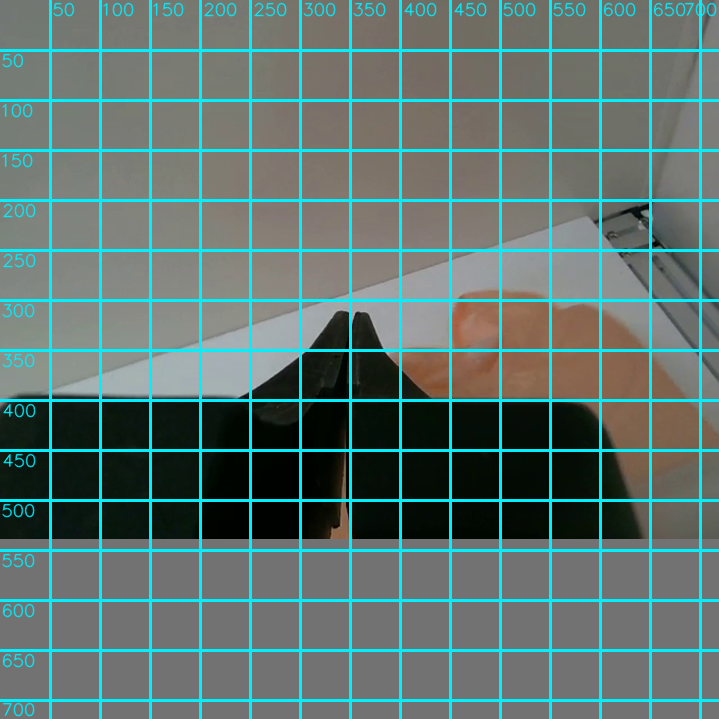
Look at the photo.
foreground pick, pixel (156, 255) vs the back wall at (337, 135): the back wall at (337, 135)
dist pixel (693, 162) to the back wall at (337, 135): 35.3 cm
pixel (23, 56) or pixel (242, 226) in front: pixel (23, 56)
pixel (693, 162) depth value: 43.3 cm
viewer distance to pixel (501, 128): 40.9 cm
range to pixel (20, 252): 41.6 cm
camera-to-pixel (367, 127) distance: 38.3 cm
